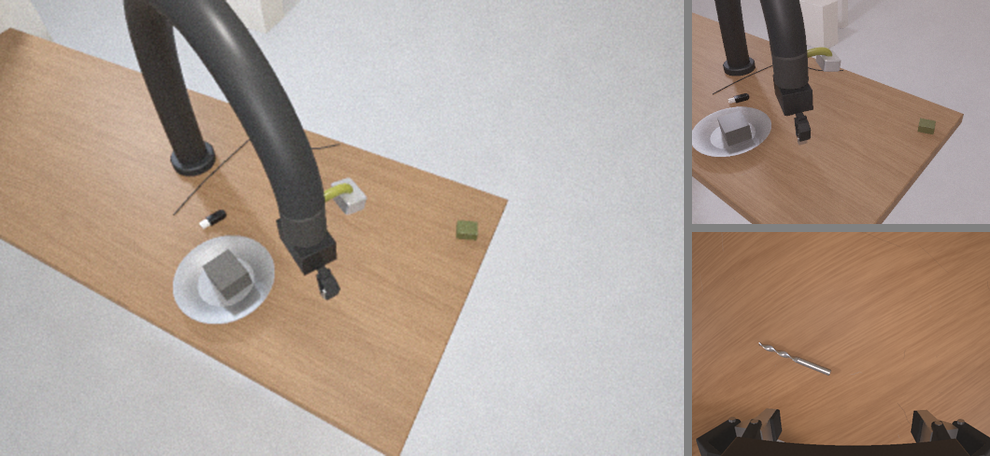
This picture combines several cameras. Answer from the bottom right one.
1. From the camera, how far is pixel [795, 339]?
approx. 18.0 centimetres
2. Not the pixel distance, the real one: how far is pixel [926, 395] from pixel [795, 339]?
approx. 12.9 centimetres
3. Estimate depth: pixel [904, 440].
approx. 19.2 centimetres
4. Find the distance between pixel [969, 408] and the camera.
approx. 18.5 centimetres
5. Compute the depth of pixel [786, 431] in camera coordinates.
approx. 19.4 centimetres
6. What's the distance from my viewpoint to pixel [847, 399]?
approx. 18.6 centimetres
